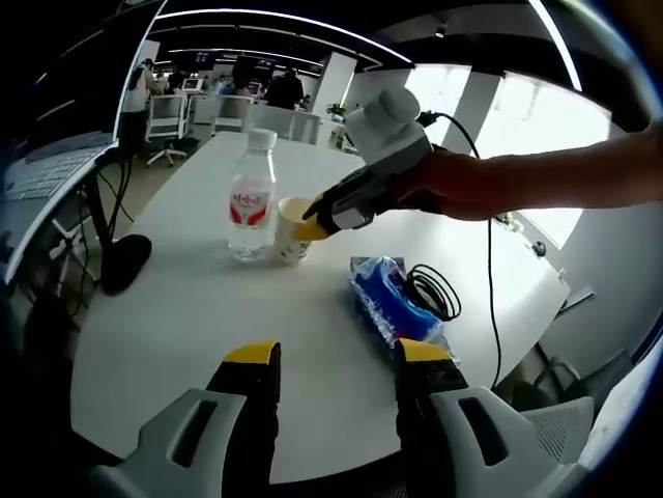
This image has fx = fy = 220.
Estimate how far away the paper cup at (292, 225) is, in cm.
31.2
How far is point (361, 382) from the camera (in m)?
0.203
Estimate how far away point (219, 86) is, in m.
2.435
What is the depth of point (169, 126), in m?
1.647
